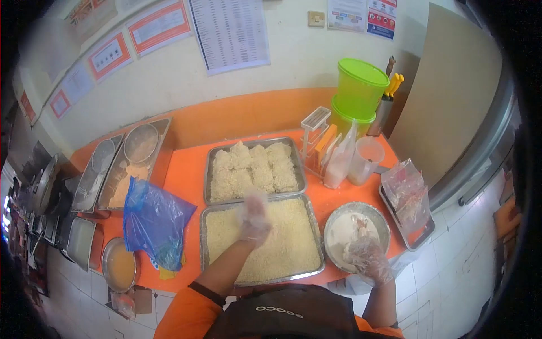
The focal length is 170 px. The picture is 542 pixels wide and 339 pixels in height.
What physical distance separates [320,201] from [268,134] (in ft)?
1.309

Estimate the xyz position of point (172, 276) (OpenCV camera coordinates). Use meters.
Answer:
(-0.309, 0.378, 0.466)

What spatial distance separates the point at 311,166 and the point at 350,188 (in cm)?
18.1

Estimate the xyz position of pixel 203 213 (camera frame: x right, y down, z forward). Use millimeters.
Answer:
(-197, 158, 574)

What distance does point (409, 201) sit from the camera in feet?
1.399

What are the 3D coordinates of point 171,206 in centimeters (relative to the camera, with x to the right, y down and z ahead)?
(-32.2, 13.7, 56.0)

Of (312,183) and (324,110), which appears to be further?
(312,183)

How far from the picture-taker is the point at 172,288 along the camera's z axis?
45.4cm

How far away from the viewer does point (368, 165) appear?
0.483m

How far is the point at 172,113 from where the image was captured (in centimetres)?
81.4

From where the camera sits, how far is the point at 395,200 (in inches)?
17.78

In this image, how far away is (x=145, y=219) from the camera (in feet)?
1.591

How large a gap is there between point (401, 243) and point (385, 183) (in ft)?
1.168

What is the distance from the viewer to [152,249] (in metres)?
0.449

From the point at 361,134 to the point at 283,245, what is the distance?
0.551 metres

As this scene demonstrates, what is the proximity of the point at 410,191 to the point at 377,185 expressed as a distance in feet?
0.551

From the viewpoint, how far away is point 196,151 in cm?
81.1

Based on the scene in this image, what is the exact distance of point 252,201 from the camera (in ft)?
1.554

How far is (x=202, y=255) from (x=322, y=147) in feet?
1.666
